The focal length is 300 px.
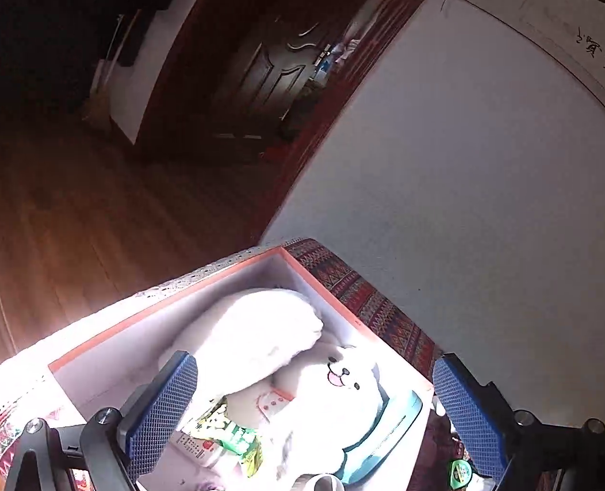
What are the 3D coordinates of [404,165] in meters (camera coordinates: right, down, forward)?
(0.267, -0.216, 0.731)

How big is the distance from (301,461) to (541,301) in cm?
74.1

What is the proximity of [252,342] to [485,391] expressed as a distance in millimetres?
240

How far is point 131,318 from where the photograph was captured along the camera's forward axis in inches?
8.76

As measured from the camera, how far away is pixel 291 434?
264mm

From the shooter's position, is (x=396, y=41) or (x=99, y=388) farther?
(x=396, y=41)

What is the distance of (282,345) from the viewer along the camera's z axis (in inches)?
11.81

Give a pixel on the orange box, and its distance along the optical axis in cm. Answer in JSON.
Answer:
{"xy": [295, 280], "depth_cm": 41.2}

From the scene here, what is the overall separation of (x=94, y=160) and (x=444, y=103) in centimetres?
158.4

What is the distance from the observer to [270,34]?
1.302 meters

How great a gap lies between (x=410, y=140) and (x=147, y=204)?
3.742 feet

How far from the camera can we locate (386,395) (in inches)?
14.35

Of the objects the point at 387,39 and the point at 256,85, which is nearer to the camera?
the point at 387,39

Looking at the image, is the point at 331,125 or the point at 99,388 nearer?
the point at 99,388

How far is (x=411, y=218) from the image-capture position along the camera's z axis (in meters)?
0.755

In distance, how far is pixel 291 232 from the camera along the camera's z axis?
0.960m

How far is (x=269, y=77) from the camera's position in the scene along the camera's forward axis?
5.220ft

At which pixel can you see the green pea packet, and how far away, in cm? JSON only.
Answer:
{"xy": [230, 433], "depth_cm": 24.2}

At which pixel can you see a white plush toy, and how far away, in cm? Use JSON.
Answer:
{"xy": [340, 391], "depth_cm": 29.9}

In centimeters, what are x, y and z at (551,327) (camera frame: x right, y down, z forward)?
(70.0, 21.7, 59.0)
